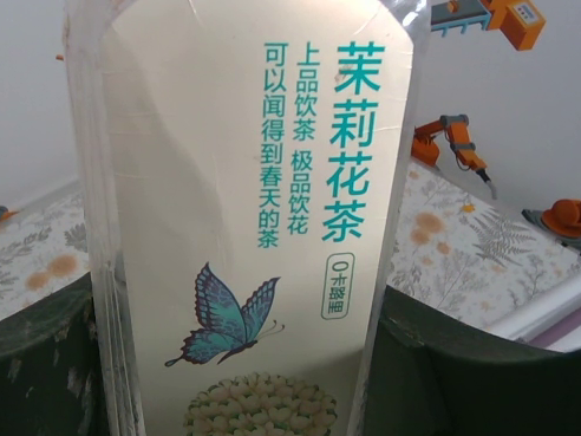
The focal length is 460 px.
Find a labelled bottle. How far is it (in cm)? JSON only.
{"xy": [243, 49], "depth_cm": 6.2}
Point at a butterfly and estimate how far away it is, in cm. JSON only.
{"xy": [230, 329], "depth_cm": 7.9}
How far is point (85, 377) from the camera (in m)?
0.087
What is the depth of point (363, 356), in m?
0.087
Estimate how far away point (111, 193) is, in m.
0.072
